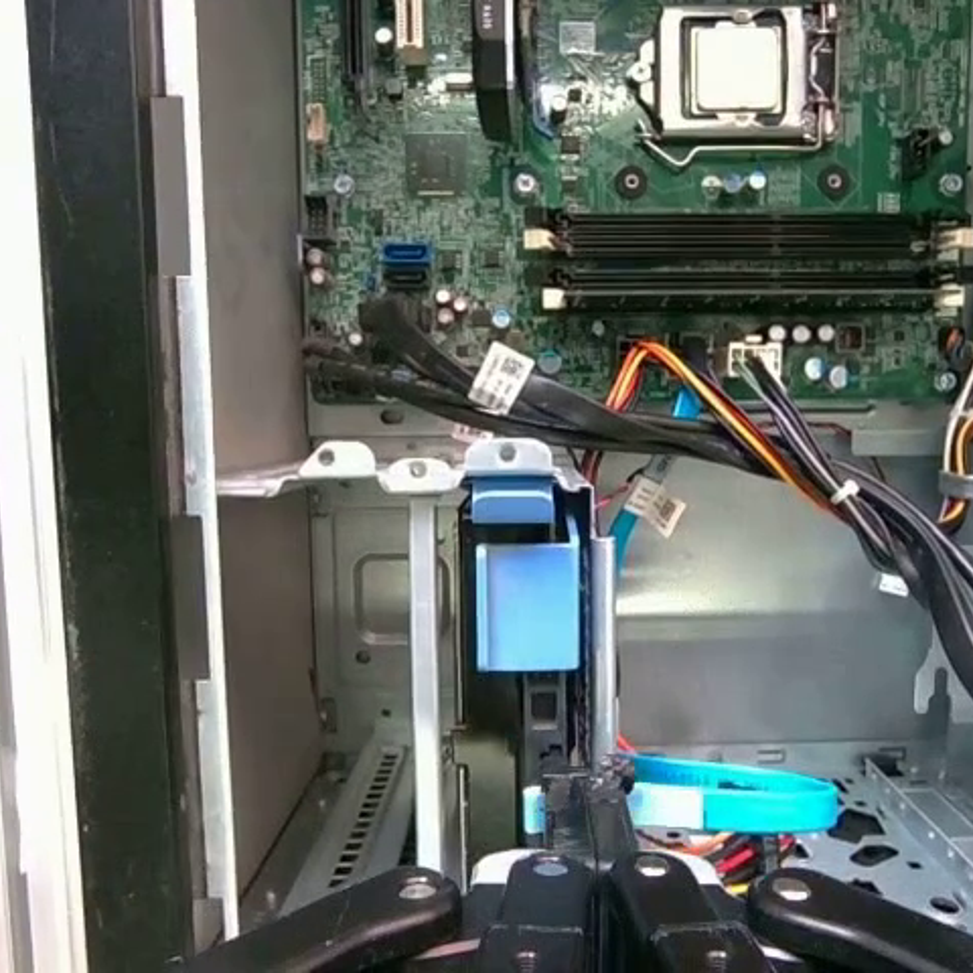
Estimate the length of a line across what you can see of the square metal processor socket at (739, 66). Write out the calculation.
True size ≈ 3.3 cm
Edges: (692, 66), (783, 66)
Size in pixels = 783 - 692 = 91 px
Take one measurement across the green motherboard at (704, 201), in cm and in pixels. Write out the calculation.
True size ≈ 24.2 cm
Edges: (305, 201), (963, 201)
Size in pixels = 963 - 305 = 658 px
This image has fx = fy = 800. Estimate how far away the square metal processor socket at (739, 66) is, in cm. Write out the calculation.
Distance from the camera = focal length * true size / size in pixels = 800 * 3.3 / 91 = 29.0 cm
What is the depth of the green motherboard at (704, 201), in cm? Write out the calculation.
Distance from the camera = focal length * true size / size in pixels = 800 * 24.2 / 658 = 29.4 cm
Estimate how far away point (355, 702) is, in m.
0.322
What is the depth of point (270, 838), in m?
0.238
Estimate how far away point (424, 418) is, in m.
0.311
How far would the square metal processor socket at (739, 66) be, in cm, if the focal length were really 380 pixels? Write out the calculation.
Distance from the camera = focal length * true size / size in pixels = 380 * 3.3 / 91 = 13.8 cm
